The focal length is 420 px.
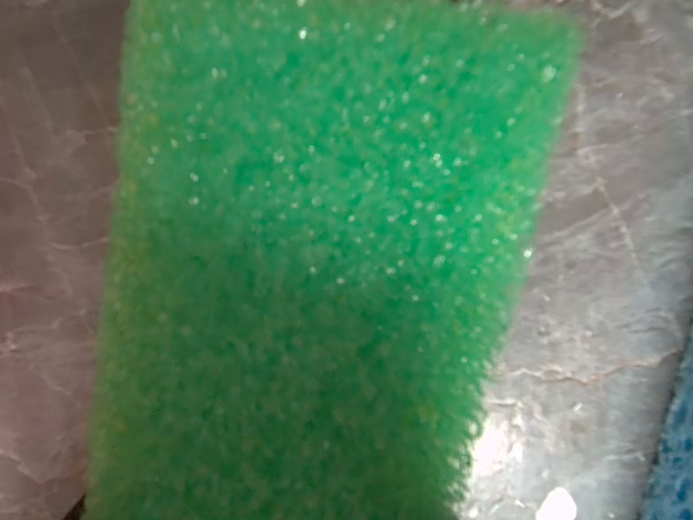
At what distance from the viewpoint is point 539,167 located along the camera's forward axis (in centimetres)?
9.5

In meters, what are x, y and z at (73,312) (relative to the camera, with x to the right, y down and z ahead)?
(-0.058, 0.010, 0.080)

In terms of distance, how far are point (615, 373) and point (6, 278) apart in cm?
13.3

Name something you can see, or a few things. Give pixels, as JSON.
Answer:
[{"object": "green sponge", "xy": [310, 251]}]

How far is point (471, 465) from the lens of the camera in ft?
0.34

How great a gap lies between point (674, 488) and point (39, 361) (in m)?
0.14

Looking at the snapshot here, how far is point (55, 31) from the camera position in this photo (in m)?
0.07

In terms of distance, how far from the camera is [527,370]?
10.3 centimetres

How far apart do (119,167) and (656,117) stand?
108 millimetres

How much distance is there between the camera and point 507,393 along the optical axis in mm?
103

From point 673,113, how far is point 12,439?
0.15m

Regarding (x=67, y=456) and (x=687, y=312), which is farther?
(x=687, y=312)

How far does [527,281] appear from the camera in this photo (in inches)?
3.93

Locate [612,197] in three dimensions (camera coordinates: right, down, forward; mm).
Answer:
(52, -12, 101)

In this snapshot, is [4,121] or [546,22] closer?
[4,121]

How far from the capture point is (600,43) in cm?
9.5

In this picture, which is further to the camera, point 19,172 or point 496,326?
point 496,326

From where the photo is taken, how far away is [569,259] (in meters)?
0.10
